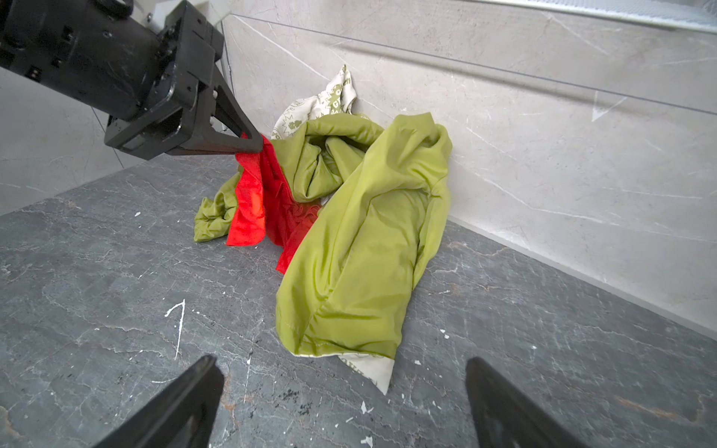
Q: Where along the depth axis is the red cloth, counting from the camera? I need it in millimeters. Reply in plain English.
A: Roughly 252 mm.
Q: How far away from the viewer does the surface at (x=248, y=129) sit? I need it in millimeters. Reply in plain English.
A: Roughly 235 mm from the viewpoint.
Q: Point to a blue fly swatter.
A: This photo doesn't show any blue fly swatter.
